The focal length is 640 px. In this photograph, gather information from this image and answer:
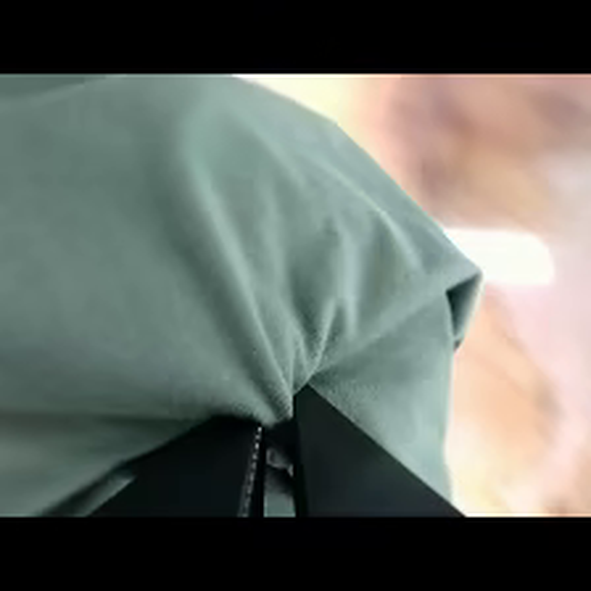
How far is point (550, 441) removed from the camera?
700mm

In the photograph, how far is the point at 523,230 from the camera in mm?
666

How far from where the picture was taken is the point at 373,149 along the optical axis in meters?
0.545

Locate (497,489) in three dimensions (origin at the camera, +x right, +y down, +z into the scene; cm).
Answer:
(22.5, 18.6, 64.2)

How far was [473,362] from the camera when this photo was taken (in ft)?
2.029

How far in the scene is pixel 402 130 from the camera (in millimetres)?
567

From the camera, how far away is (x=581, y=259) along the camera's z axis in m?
0.725

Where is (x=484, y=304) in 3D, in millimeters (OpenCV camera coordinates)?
(206, -1, 625)

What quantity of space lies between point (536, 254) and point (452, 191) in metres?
0.144

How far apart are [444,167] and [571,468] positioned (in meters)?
0.385

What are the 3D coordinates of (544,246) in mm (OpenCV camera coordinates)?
(292, -64, 686)

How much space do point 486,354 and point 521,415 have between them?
9.0cm

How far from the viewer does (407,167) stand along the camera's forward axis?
0.568 metres

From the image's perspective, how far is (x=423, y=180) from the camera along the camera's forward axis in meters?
0.580

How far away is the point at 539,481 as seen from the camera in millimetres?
693

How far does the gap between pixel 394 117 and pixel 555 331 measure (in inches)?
12.22

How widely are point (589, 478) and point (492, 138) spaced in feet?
1.357

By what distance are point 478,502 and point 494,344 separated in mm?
157
